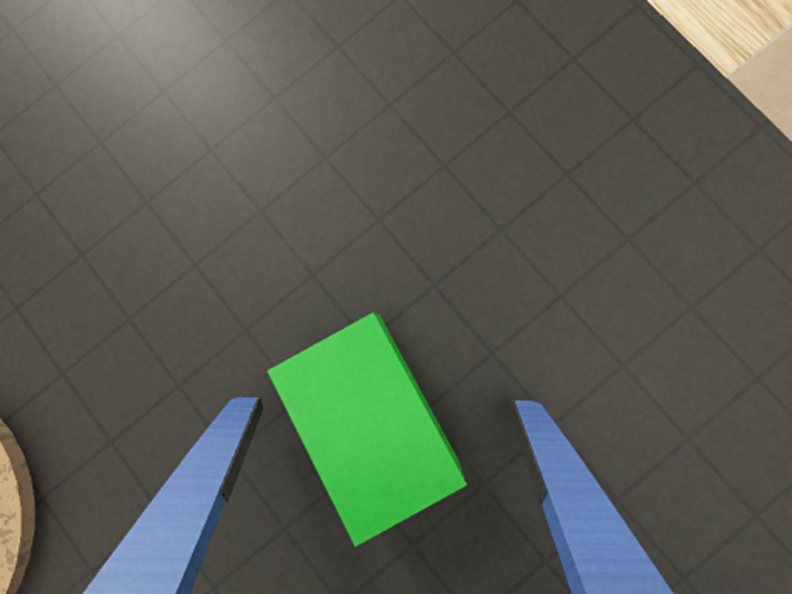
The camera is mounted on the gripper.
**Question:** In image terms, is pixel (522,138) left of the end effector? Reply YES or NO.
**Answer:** NO

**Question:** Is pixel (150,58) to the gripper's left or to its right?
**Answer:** left

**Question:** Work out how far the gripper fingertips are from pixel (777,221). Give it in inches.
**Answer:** 5 inches

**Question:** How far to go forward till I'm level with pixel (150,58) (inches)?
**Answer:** 3 inches

